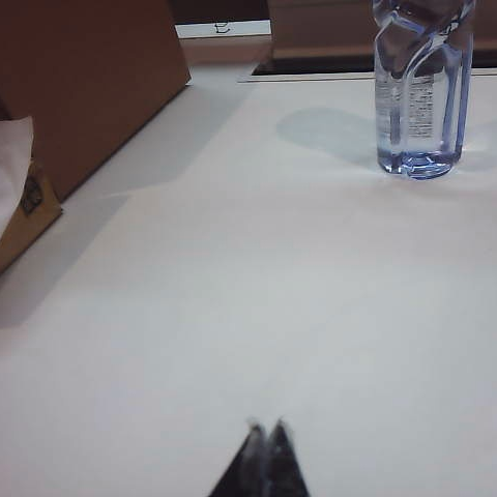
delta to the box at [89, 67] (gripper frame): Left 18.1 cm, up 0.5 cm, forward 33.6 cm.
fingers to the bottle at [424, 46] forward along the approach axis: 24.3 cm.
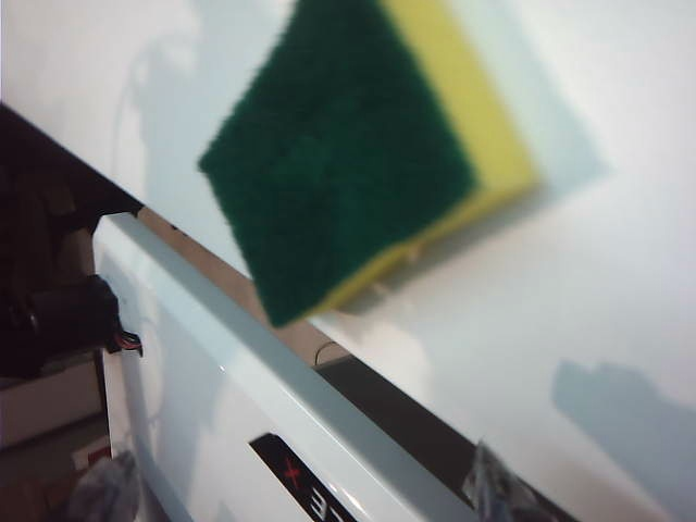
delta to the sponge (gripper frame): Right 1.1 cm, up 4.3 cm, forward 5.7 cm.
